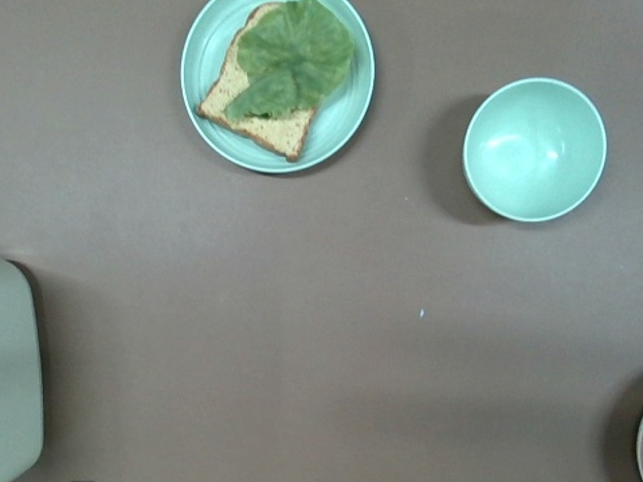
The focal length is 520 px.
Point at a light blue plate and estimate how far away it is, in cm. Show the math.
Pixel: (227, 11)
Endpoints: (181, 81), (373, 81)
Size in pixels = 373 - 181 = 192 px
True size: about 20.0 cm
Depth = focal length * true size / size in pixels = 520 * 20.0 / 192 = 54.2 cm
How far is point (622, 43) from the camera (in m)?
0.533
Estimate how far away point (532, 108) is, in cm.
51.7
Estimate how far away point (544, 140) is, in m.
0.530
